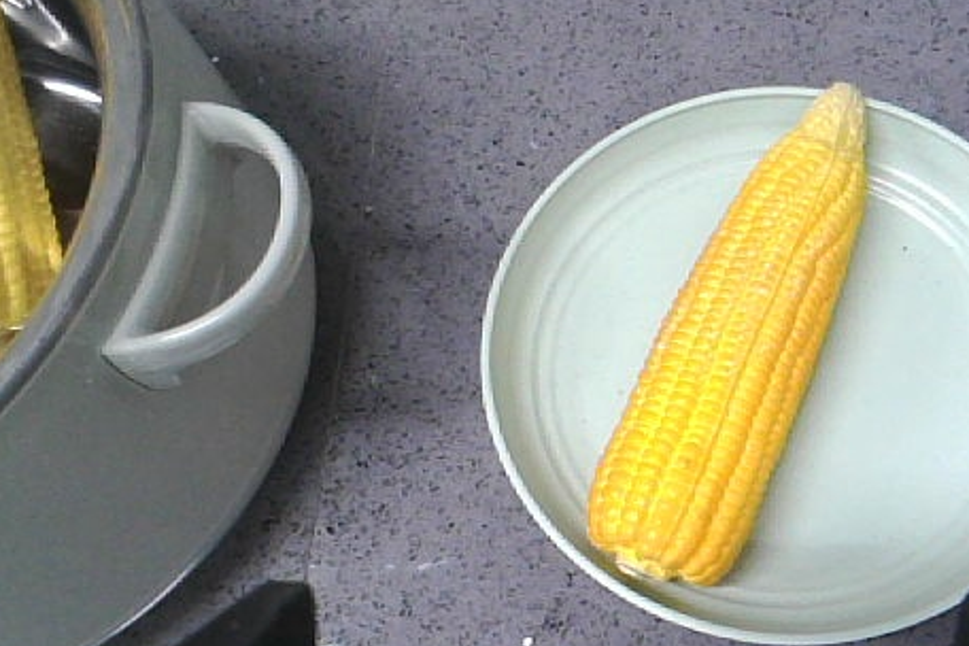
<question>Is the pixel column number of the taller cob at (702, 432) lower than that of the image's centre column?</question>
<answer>no</answer>
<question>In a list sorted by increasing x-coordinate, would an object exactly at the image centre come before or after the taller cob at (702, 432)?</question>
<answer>before</answer>
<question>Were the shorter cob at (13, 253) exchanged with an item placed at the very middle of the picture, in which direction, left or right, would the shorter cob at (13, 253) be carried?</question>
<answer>right</answer>
